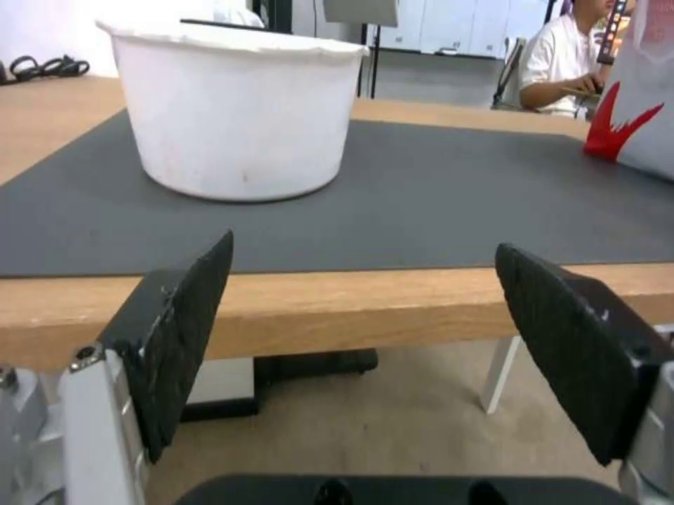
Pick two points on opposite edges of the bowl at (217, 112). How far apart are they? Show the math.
Actual size ≈ 18.6 cm
Edge pixels: (126, 103), (347, 126)
Size in the image = √((347 − 126)² + (126 − 103)²) = 222 px
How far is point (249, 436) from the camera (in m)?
1.058
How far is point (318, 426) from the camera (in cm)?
110.4
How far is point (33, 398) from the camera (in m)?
0.074
